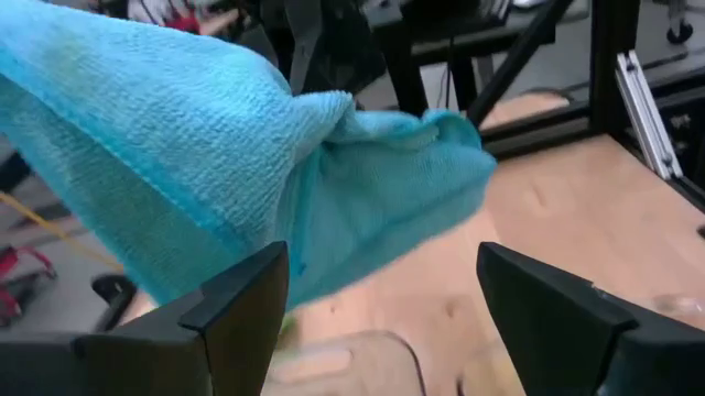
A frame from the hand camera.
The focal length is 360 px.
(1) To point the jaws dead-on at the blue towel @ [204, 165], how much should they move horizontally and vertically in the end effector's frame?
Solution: 5.5 cm left, 2.9 cm up
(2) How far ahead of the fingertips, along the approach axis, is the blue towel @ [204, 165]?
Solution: 0.7 cm
